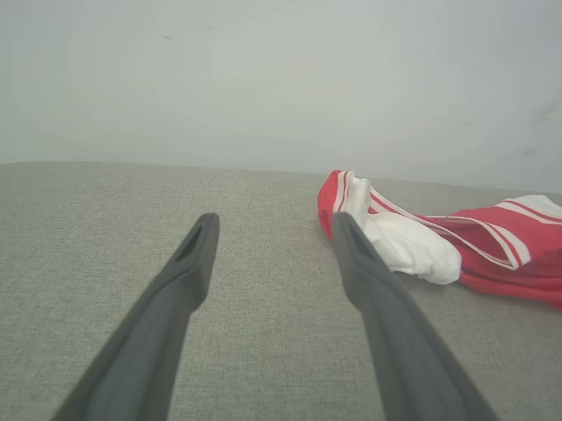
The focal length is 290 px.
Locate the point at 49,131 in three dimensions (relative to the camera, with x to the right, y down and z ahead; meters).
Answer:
(-0.470, -0.161, 0.571)

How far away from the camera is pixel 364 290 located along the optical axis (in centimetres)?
7.6

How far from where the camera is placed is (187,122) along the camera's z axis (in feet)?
1.908

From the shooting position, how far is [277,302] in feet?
0.748

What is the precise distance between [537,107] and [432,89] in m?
0.285

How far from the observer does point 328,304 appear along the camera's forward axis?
23.1cm

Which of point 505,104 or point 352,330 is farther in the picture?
point 505,104

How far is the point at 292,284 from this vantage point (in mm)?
244

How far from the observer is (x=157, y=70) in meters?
0.525

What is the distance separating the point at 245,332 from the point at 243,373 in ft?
0.091

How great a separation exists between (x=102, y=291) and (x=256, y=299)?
0.118m

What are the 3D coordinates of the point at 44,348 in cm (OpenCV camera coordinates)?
(-15.2, 8.9, 18.3)

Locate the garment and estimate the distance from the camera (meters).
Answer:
[527, 256], 0.215 meters

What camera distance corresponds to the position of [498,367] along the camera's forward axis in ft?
0.664

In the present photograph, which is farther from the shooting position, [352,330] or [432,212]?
[432,212]

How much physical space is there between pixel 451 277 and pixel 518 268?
55 millimetres

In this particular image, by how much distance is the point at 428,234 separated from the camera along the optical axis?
24.9 centimetres
